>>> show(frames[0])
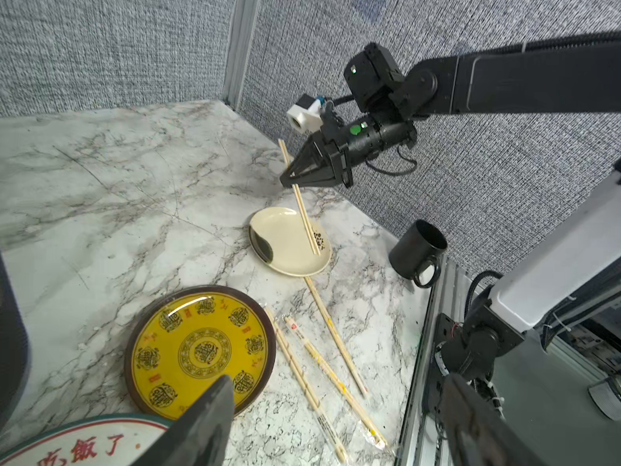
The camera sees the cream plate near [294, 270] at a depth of 0.43 m.
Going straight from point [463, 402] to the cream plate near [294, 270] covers 0.37 m.
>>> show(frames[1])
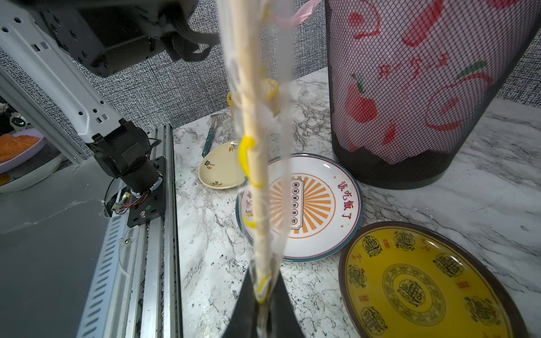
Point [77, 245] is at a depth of 0.37 m.
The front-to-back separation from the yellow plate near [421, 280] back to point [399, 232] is 0.03 m.
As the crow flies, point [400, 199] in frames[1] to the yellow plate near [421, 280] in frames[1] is 0.11 m.
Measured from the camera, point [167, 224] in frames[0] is 0.40 m away.
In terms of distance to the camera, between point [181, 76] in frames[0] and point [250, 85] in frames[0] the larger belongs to point [250, 85] in frames[0].
